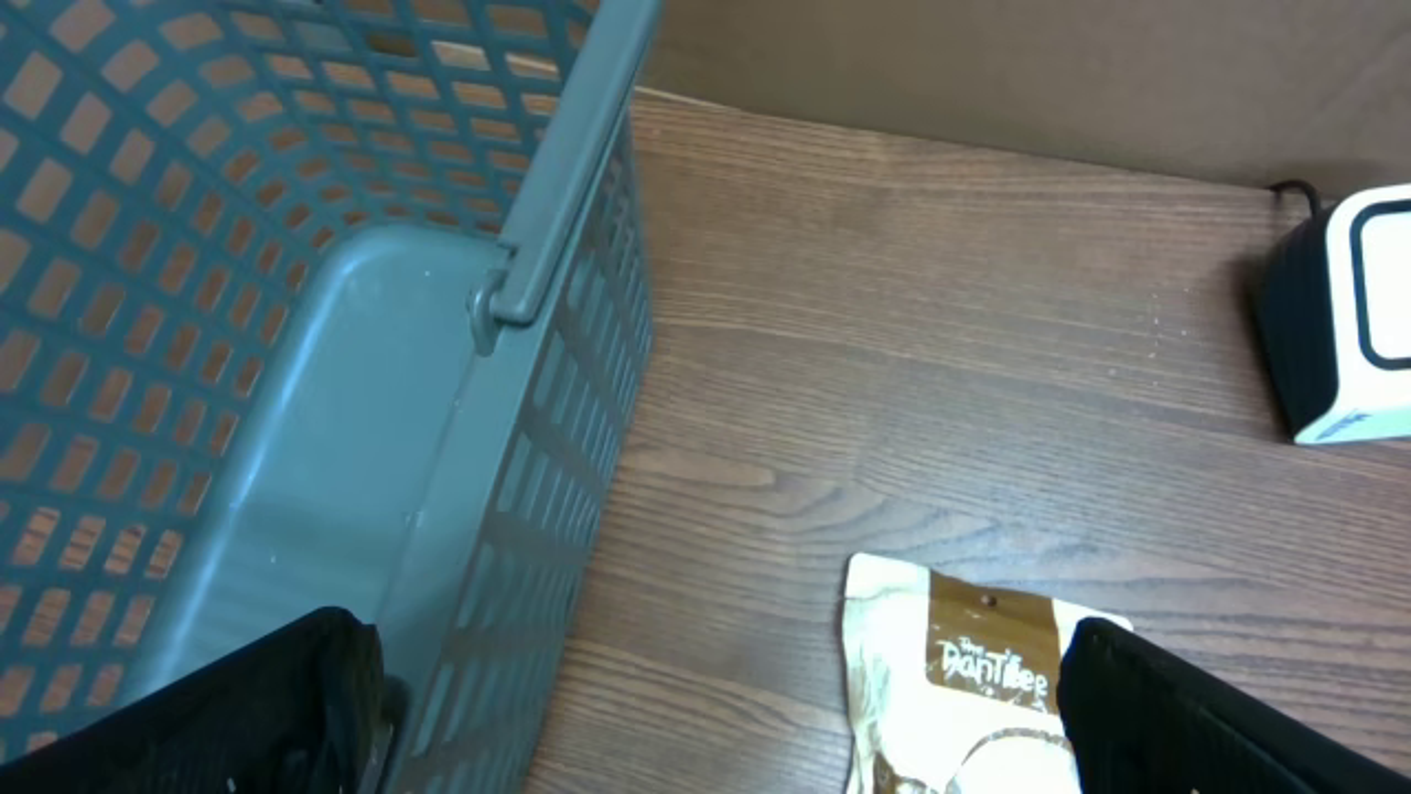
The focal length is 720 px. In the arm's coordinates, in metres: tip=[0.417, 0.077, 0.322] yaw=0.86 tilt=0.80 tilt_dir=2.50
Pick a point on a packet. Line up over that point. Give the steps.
Packet: pixel (953, 642)
Going straight down, the gripper lands at: (748, 653)
Gap right in the image ≈ 0.106 m
Gap up in the image ≈ 0.006 m
Image right, in the arm's axes = (cos(yaw), sin(yaw)) = (cos(0.86), sin(0.86)) = (0.652, 0.758)
Image up, in the arm's axes = (-sin(yaw), cos(yaw)) = (-0.758, 0.652)
Move = gap right × image right + gap up × image up = 0.106 × (0.652, 0.758) + 0.006 × (-0.758, 0.652) = (0.065, 0.084) m
New position = tip + move = (0.417, 0.077) + (0.065, 0.084) = (0.482, 0.161) m
Length of the move = √(0.065² + 0.084²) = 0.106 m
Lined up before moving (within 0.02 m)? 0.106 ≥ 0.02, so no
